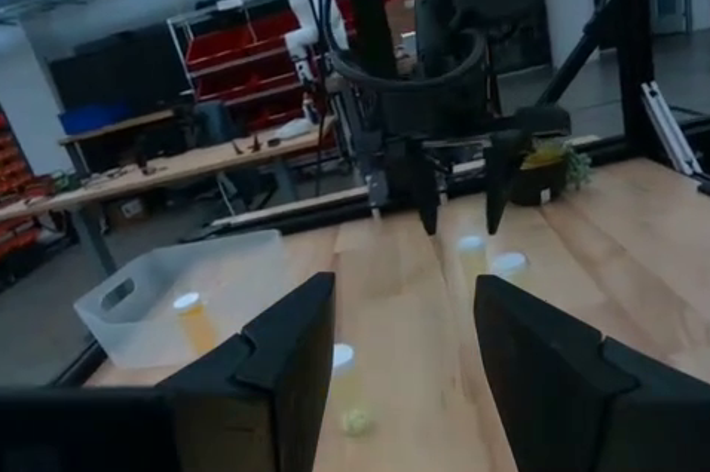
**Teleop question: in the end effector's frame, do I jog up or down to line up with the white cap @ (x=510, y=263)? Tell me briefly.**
It's down in the gripper's frame.

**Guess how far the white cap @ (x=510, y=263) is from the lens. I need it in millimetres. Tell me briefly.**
The white cap @ (x=510, y=263) is at a depth of 393 mm.

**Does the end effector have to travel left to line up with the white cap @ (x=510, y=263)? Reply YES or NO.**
NO.

